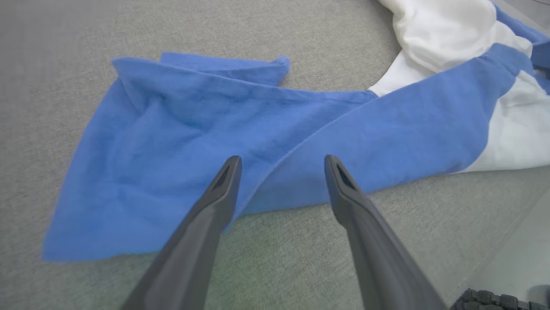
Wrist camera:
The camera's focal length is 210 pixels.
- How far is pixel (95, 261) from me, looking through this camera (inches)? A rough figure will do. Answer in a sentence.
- Pixel (95, 261) lies at roughly 4 inches from the camera.
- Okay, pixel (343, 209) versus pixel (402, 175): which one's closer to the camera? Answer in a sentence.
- Of pixel (343, 209) and pixel (402, 175), the camera is closer to pixel (343, 209).
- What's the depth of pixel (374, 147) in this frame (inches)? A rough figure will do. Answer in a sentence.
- The depth of pixel (374, 147) is 6 inches.
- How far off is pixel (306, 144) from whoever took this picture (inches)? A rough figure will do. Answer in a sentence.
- From the viewpoint of this photo, pixel (306, 144) is 5 inches away.
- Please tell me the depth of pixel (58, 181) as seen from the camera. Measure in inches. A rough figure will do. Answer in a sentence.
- The distance between the camera and pixel (58, 181) comes out to 5 inches.
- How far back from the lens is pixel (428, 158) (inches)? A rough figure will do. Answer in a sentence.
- The distance between the lens and pixel (428, 158) is 6 inches.
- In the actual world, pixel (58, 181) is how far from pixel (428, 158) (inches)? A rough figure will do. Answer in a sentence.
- Pixel (58, 181) and pixel (428, 158) sit about 9 inches from each other.
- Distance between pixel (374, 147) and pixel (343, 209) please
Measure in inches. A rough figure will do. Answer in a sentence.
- Measured point to point, pixel (374, 147) and pixel (343, 209) are 3 inches apart.
